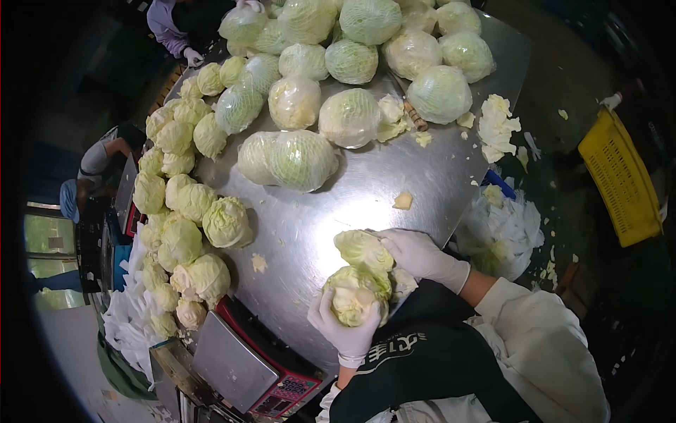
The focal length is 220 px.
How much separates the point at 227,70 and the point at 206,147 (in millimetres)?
231

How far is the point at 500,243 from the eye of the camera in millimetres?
805

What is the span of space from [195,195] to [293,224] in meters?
0.256

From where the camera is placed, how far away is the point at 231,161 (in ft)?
1.632

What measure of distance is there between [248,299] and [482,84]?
0.827m

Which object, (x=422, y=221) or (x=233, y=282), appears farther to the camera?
(x=233, y=282)

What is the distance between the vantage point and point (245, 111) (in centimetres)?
41.0

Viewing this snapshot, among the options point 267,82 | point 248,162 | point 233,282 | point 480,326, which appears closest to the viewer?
point 480,326

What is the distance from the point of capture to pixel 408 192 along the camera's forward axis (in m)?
0.423

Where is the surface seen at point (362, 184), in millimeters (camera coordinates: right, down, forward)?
(8, -70, 450)

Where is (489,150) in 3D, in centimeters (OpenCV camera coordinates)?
(29.2, -15.1, 40.6)

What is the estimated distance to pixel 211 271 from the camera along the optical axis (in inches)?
15.57

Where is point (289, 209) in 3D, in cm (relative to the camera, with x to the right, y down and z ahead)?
(-15.3, -1.7, 46.6)

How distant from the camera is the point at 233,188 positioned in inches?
19.40

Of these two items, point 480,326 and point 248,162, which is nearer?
point 480,326

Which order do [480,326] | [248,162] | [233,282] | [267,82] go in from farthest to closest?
[233,282]
[267,82]
[248,162]
[480,326]

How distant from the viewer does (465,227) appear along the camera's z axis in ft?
2.978

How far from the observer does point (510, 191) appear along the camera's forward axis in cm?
87.0

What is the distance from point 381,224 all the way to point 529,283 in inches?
51.38

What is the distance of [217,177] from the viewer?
0.500 m

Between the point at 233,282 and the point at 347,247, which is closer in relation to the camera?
the point at 347,247

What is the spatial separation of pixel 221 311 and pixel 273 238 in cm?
22.1

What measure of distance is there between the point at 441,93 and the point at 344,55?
0.213m
